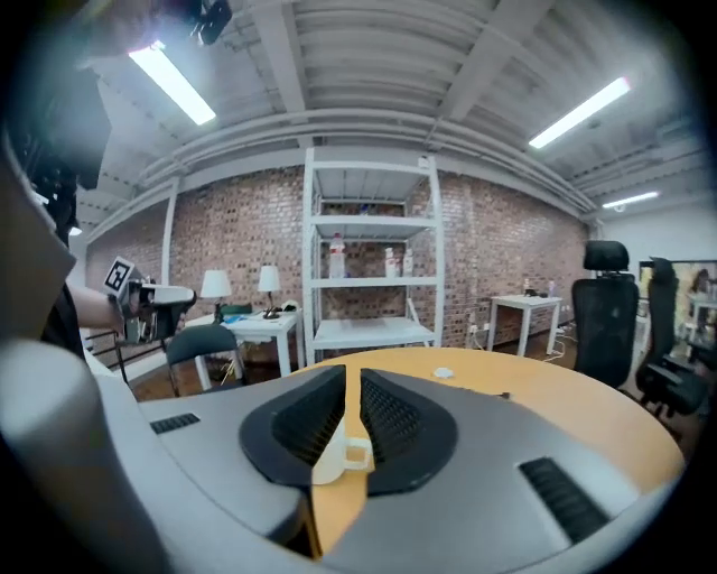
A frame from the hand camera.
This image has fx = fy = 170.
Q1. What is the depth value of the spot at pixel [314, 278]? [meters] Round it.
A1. Maybe 1.54 meters.

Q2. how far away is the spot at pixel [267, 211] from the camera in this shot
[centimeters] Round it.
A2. It's about 159 centimeters away.

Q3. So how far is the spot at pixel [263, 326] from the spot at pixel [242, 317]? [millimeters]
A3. Roughly 281 millimeters.

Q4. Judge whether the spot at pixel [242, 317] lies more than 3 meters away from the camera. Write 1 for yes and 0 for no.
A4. 0

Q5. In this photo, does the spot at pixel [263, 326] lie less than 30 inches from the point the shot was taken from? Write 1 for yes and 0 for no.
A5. 0

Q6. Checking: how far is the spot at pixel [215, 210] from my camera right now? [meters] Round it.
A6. Maybe 1.56 meters.

